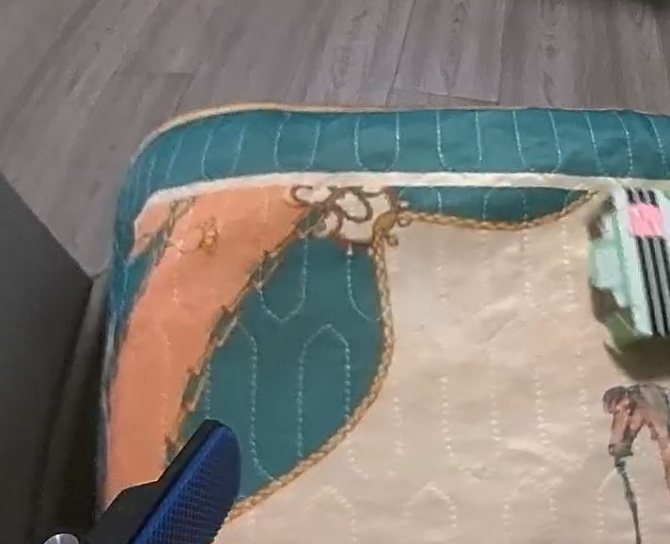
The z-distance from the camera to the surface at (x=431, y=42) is 0.644 m.
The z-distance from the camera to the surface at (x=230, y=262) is 0.250 m.
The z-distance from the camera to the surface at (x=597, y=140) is 0.256 m.
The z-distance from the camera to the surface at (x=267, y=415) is 0.224 m.
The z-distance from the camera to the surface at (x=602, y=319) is 0.228 m.
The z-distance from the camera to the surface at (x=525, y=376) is 0.223 m.
